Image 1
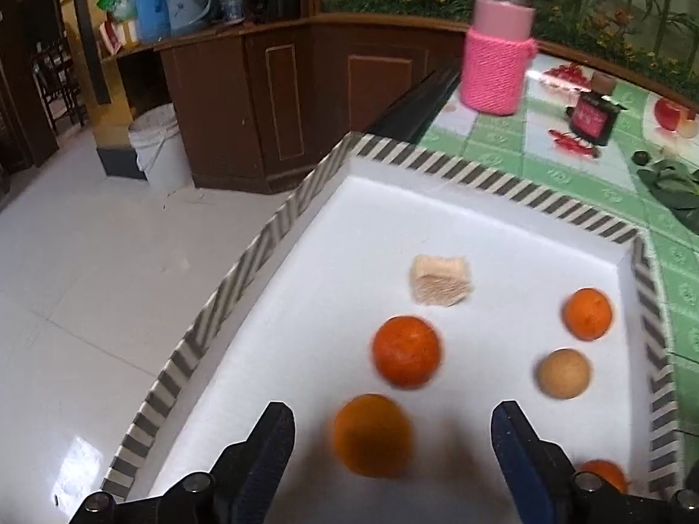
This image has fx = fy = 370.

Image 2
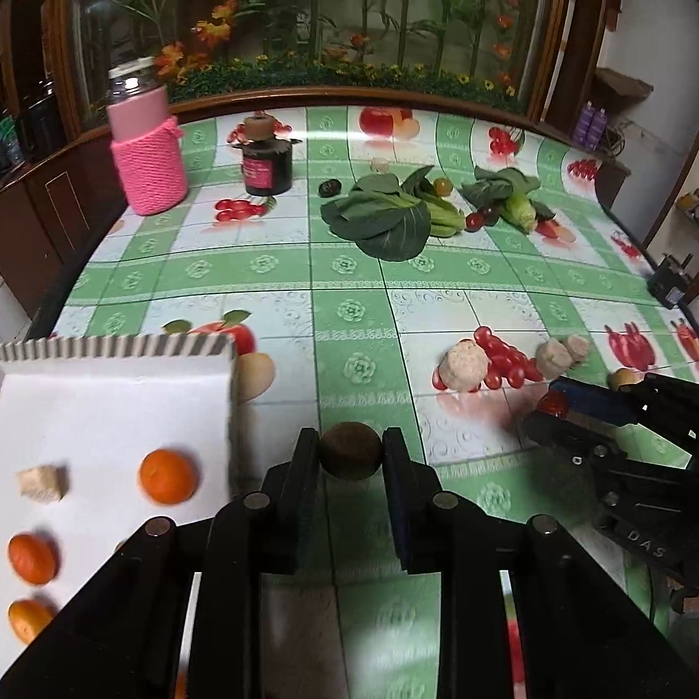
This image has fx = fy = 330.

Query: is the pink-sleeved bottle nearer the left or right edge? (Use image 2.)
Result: Left
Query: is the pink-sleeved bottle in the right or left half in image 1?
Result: Right
